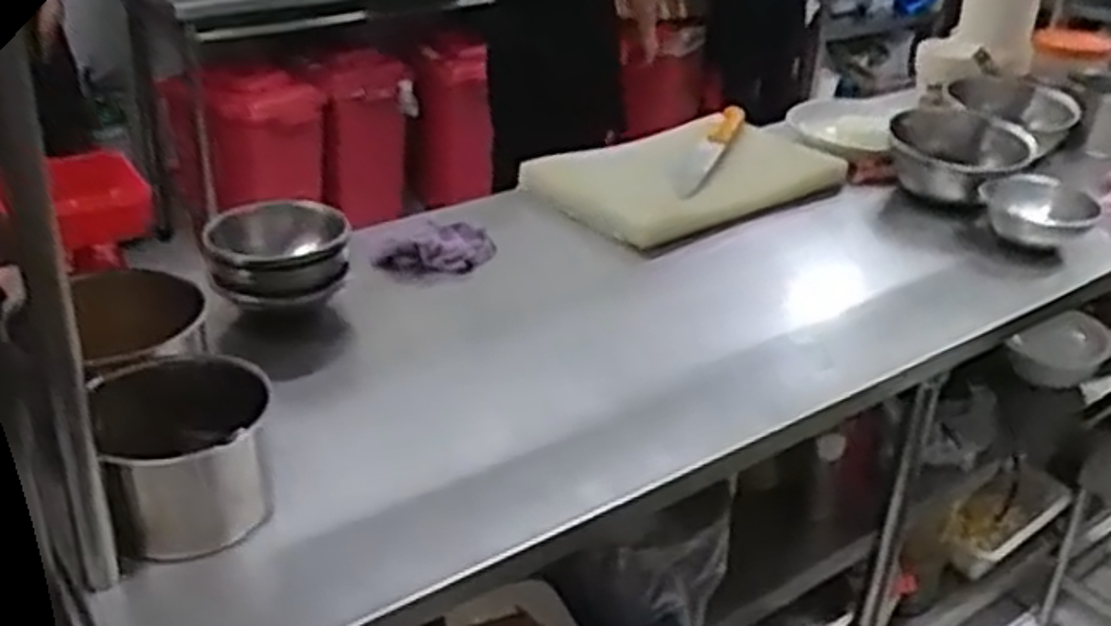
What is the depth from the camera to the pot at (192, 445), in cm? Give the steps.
Opposite edges: (180, 356), (180, 561)
Real size across the view ≈ 18.9 cm
Size in pixels = 561 - 356 = 205 px
Focal length ≈ 1080 px
Depth = focal length × real size / size in pixels = 1080 × 18.9 / 205 = 99.6 cm
